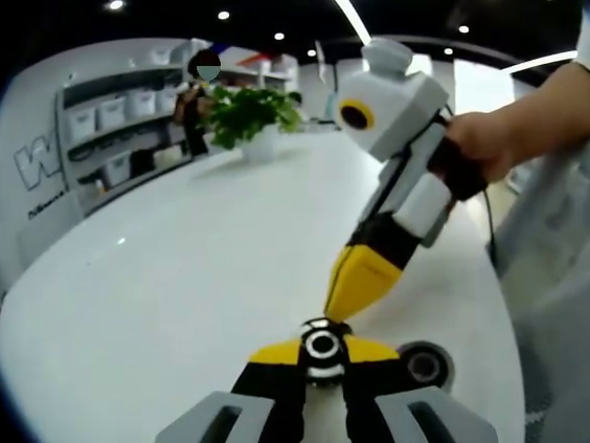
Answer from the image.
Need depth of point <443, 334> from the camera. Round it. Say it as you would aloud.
Twelve centimetres.
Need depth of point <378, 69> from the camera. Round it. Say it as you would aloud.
Twelve centimetres.
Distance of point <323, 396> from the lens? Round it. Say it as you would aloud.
Ten centimetres.
